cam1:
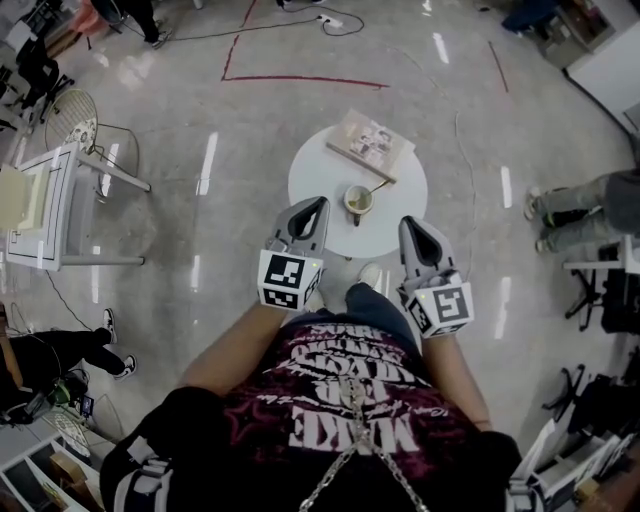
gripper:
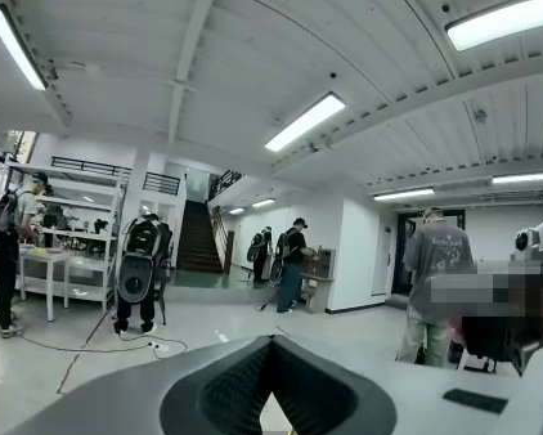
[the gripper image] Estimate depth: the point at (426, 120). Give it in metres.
1.88

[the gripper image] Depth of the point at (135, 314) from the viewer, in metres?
2.04

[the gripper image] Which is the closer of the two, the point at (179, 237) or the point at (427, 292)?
point at (427, 292)

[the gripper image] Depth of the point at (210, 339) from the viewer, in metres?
1.88

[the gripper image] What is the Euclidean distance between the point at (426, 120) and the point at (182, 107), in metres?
3.06

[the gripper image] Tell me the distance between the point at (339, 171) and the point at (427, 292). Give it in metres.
3.00

